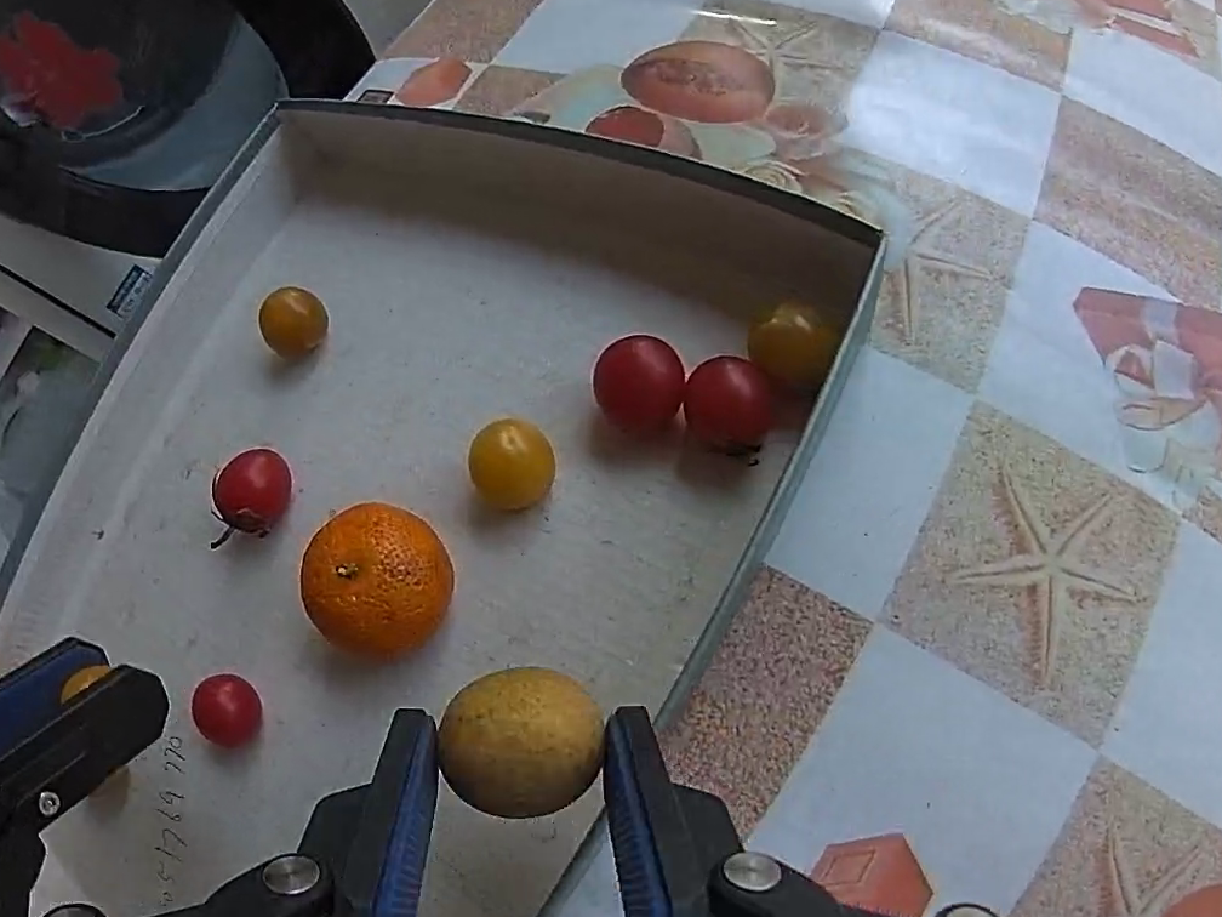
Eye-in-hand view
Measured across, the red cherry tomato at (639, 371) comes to 0.022 meters.
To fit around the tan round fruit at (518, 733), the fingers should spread 0.026 meters.
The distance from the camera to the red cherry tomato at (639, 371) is 0.167 meters.
